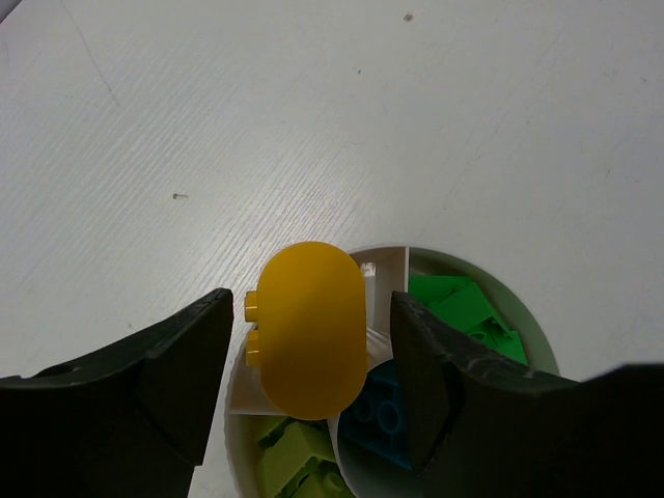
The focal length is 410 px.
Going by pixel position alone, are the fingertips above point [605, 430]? yes
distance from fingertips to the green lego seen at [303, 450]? 7.7 cm
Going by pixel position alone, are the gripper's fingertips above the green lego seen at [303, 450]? yes
